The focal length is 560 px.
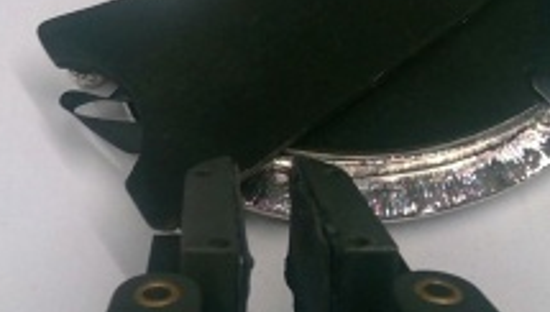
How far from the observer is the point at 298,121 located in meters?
0.129

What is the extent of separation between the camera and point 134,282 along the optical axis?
6.6 cm

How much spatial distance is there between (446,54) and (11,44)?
12.3 cm

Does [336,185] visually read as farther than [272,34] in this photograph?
No

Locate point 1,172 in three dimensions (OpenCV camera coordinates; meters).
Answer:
(-0.070, 0.004, 0.136)

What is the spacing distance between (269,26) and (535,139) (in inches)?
2.93

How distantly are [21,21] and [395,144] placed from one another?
11.4cm

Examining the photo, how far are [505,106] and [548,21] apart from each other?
3.5cm

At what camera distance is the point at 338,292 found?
0.072 meters

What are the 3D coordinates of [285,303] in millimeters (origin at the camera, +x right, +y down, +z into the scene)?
(2, 34, 128)

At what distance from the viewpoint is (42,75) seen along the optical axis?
0.498ft

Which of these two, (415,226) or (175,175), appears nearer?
(175,175)

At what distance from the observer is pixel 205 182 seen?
0.286ft

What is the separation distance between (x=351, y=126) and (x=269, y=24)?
3.8cm

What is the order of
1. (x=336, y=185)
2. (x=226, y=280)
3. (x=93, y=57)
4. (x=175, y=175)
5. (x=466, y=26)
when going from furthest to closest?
1. (x=466, y=26)
2. (x=93, y=57)
3. (x=175, y=175)
4. (x=336, y=185)
5. (x=226, y=280)

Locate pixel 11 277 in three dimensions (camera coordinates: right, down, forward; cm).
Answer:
(-6.1, 2.8, 12.3)

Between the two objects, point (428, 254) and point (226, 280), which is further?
point (428, 254)

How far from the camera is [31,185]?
0.135 metres

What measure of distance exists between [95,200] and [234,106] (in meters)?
0.042

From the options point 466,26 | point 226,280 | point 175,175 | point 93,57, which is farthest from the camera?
point 466,26

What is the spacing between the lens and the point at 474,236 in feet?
0.467

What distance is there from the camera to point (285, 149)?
12.6cm

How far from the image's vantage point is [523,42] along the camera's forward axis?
0.162 meters
